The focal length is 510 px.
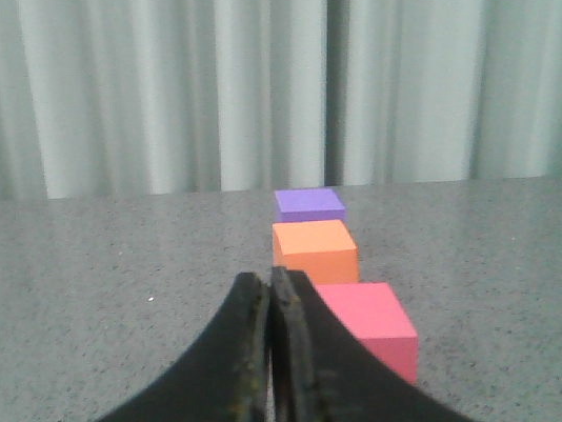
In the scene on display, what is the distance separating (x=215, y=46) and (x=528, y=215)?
44.1cm

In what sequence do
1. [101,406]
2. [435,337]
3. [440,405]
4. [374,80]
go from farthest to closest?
[374,80] > [435,337] > [101,406] > [440,405]

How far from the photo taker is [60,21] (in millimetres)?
629

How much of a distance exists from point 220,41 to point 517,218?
0.420 meters

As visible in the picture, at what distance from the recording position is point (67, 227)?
59.6 cm

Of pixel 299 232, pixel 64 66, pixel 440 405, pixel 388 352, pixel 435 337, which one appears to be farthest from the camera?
pixel 64 66

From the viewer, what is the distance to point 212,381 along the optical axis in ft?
0.242

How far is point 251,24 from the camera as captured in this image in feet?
2.144

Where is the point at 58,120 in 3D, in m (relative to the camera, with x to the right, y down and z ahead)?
(-0.288, -0.117, 0.660)

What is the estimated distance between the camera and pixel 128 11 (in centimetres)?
63.6

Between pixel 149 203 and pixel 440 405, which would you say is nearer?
pixel 440 405

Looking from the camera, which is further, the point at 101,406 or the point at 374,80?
the point at 374,80

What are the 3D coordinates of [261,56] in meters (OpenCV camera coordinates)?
(-0.026, -0.206, 0.677)

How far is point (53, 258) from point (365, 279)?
314 millimetres

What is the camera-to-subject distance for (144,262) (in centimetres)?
51.5

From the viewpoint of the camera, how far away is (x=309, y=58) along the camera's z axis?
67.2 cm

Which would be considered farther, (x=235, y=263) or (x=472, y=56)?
(x=472, y=56)

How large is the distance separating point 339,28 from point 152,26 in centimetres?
24.3

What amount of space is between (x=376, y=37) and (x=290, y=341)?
2.135 ft

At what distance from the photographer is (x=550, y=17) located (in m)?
0.689

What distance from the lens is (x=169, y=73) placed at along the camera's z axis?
2.183 ft

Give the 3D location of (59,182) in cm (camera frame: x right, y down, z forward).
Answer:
(-29.6, -3.8, 68.5)

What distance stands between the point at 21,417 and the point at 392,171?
23.17 inches
